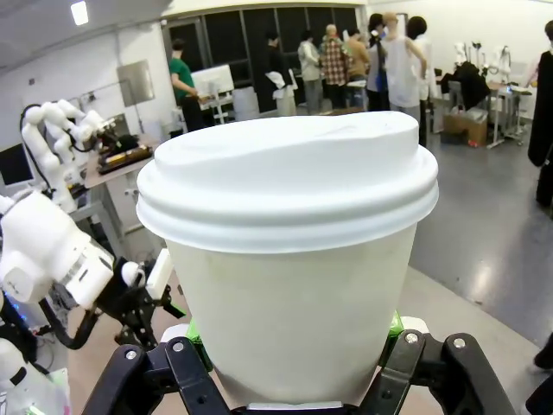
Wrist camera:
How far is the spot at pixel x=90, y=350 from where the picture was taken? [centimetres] Approx. 61.2 cm.
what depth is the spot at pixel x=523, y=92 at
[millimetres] Approx. 3282 mm.
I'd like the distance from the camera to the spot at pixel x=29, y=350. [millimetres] Approx. 1592 mm.
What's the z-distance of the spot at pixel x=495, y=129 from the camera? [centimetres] Approx. 352.0 cm.
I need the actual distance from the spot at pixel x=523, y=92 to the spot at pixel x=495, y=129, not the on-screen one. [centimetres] Approx. 80.2 cm.
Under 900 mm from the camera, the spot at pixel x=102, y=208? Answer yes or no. No.
